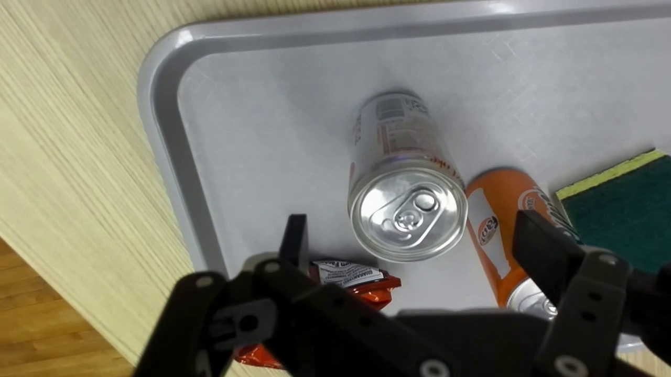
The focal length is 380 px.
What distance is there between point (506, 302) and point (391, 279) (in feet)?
0.369

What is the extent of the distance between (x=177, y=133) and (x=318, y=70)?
4.03 inches

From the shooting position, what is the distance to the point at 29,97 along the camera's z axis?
26.1 centimetres

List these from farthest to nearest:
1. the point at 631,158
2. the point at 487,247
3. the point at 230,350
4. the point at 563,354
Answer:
the point at 631,158, the point at 487,247, the point at 230,350, the point at 563,354

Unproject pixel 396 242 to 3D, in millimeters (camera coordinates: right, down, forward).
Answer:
(27, 25, 180)

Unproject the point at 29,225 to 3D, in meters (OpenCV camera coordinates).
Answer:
(-0.243, 0.029, 0.303)

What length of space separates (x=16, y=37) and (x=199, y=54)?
0.124 metres

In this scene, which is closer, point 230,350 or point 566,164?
point 230,350

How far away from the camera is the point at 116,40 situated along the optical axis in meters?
0.245

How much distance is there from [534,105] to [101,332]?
1.355ft

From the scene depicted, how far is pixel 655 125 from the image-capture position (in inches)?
9.89

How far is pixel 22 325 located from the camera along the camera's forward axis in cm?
164.9

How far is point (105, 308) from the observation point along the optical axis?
0.344 metres

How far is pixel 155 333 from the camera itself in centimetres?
9.0

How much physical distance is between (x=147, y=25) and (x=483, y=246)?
25.1 cm

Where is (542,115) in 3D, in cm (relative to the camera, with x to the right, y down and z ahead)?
(13.4, -4.8, 25.1)

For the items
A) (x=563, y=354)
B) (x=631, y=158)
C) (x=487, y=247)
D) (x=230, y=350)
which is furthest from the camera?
(x=631, y=158)

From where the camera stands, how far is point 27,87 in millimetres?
258

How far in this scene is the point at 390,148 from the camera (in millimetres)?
181

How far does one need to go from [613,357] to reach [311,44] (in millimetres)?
209

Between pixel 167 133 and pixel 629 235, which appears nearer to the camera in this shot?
pixel 167 133

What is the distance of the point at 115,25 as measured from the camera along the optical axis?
0.241 meters
